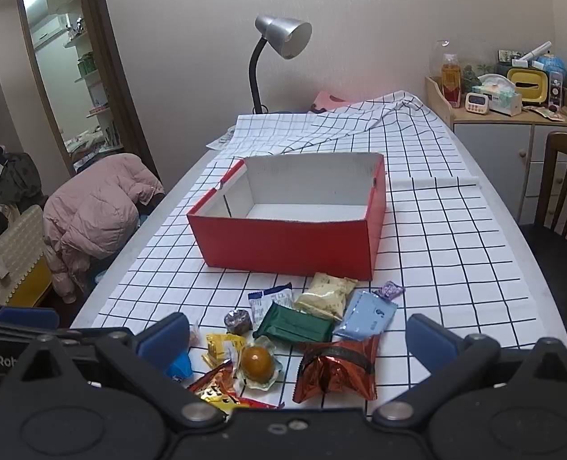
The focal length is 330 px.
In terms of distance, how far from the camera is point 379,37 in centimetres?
106.7

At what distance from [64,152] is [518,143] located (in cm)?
265.4

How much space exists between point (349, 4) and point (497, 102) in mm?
635

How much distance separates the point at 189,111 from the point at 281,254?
3.704 ft

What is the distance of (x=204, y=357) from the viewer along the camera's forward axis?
40.7cm

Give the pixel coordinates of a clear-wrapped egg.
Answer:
[257,363]

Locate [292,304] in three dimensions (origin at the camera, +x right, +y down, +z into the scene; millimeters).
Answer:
(12, 102, 447)

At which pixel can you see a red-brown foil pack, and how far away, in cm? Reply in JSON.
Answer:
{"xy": [338, 370], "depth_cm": 30.6}

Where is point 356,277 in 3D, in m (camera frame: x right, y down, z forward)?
(0.105, 0.069, 0.472)

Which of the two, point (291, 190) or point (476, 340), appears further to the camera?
point (291, 190)

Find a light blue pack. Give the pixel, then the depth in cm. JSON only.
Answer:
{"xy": [367, 314], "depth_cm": 40.0}

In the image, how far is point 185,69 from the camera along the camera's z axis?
126.5cm

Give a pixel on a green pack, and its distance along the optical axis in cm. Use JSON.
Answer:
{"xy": [295, 322], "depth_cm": 40.9}

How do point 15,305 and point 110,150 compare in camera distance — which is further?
point 110,150

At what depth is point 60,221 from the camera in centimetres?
110.4

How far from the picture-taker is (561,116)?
809 millimetres

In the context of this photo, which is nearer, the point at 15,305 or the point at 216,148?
the point at 216,148

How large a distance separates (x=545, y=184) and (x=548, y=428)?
116.9cm

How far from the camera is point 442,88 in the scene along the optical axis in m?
1.001

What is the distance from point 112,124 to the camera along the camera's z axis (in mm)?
2973

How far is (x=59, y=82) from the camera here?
3.033 metres
